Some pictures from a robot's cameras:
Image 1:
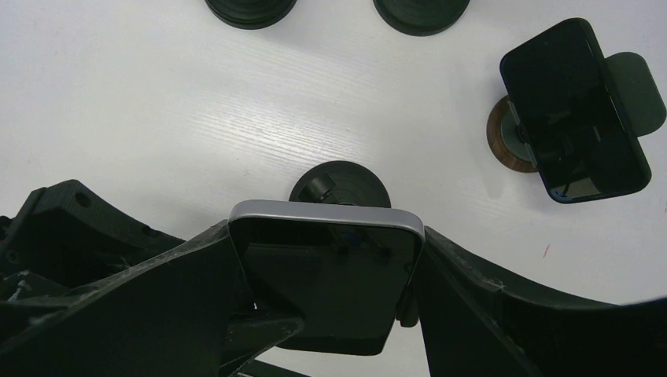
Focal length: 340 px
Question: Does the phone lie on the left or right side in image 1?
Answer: Right.

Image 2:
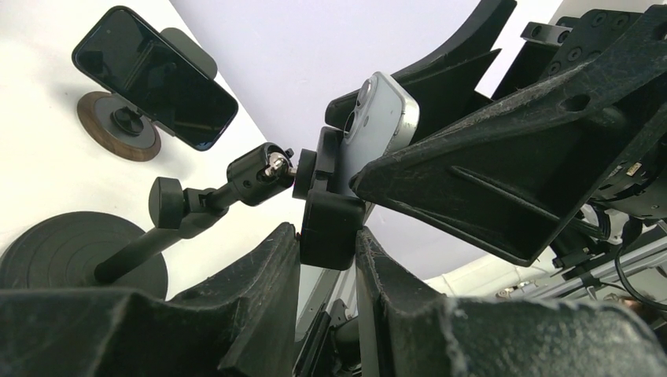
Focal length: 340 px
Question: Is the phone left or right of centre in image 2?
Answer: Left.

